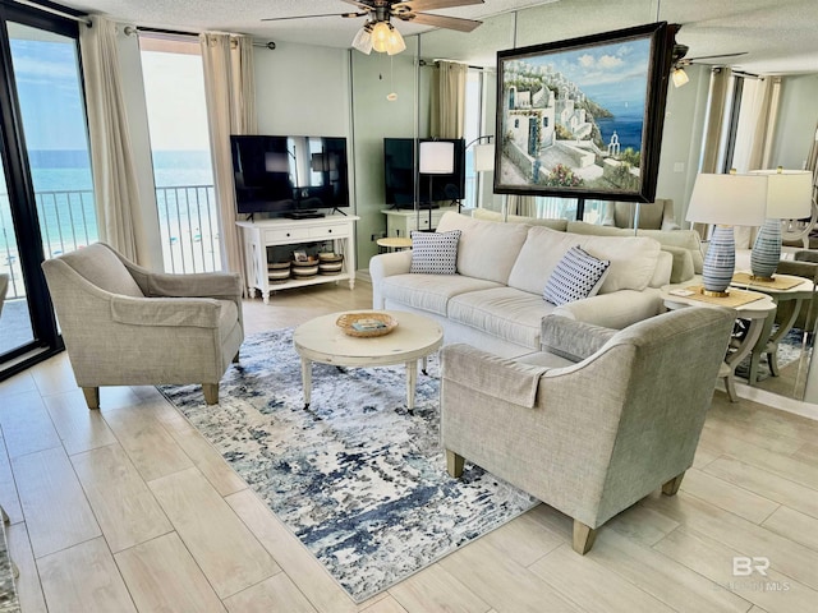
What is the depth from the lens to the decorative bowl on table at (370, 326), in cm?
311.7
